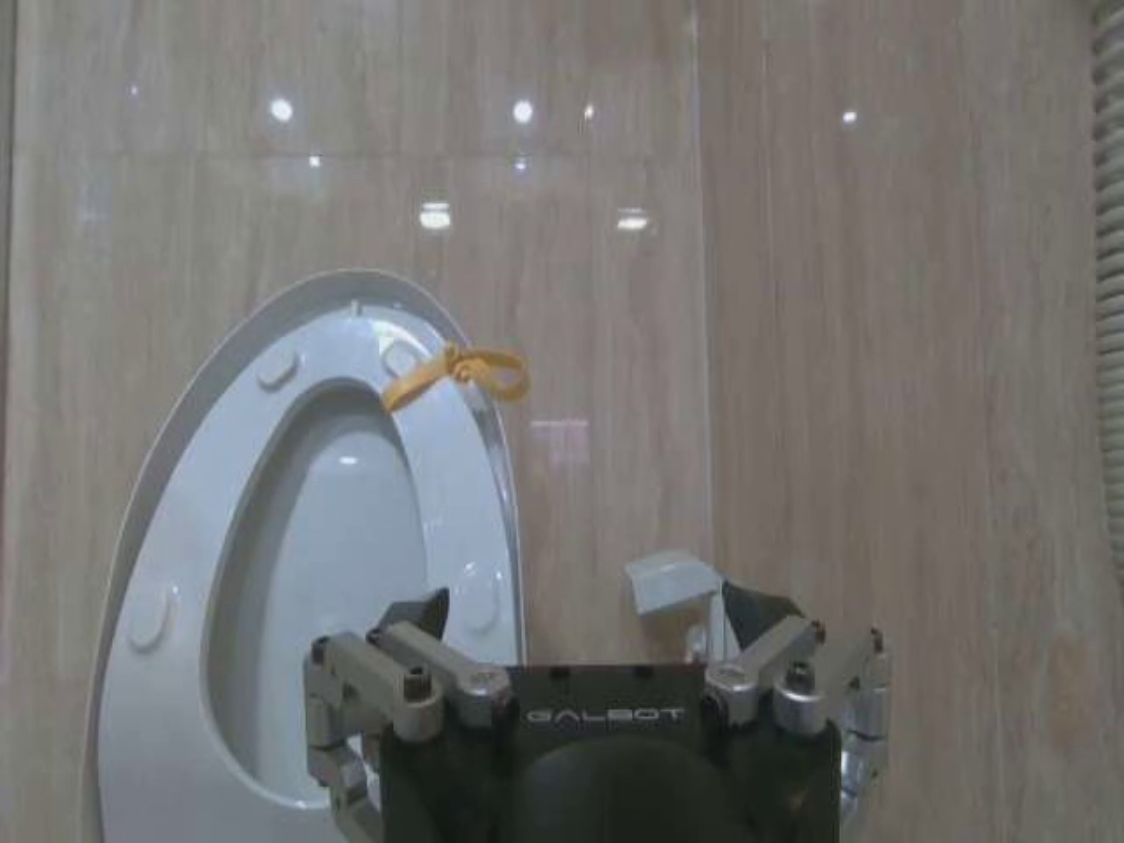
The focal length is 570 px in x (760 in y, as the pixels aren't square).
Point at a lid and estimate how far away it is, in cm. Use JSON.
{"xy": [299, 561], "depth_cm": 59.1}
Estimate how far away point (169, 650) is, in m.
0.51
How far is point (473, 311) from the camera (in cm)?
92.6
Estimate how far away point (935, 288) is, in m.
0.41
